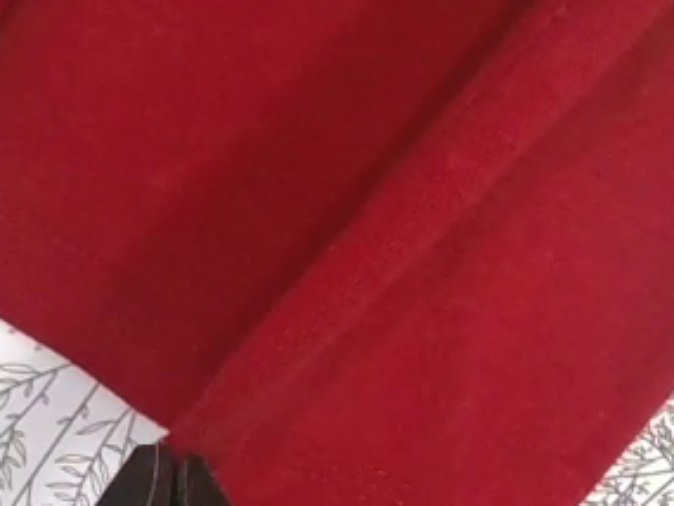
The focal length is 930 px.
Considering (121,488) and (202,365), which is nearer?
(121,488)

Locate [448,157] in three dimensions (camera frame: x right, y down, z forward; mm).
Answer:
(21, -18, 191)

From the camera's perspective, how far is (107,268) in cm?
19.6

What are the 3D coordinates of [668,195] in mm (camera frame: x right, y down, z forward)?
(64, -11, 198)

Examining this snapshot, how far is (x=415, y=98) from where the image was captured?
193 millimetres

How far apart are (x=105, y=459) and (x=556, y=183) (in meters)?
0.115

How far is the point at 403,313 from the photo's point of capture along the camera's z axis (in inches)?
7.77

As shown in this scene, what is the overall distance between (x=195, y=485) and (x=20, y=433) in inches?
4.04

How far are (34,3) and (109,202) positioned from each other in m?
0.042

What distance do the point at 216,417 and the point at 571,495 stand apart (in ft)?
0.273

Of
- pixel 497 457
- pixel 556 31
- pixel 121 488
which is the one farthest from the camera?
pixel 497 457

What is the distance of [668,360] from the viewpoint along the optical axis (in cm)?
20.9

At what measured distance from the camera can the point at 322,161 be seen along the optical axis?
194 mm

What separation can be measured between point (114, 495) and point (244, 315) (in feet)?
0.287

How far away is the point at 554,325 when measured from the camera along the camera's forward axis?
202 mm

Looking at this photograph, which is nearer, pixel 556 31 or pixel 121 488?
pixel 121 488

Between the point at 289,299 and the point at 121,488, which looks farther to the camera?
the point at 289,299

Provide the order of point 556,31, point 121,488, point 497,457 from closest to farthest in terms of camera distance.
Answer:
point 121,488 < point 556,31 < point 497,457

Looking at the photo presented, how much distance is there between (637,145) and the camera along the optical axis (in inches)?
7.66

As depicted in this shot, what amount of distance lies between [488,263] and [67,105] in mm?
91

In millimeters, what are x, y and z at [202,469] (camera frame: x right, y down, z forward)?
(-19, 31, 129)

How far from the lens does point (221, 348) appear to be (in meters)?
0.202

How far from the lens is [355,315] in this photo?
19.6 centimetres
